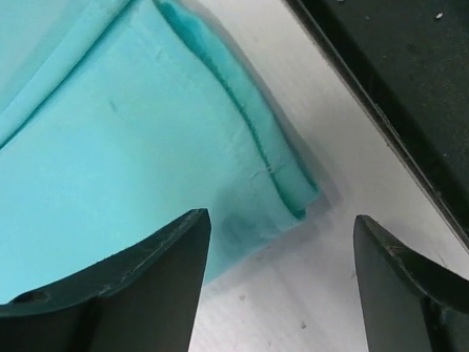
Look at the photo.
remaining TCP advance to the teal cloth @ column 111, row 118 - 51 mm.
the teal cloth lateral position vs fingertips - 75 mm to the left.
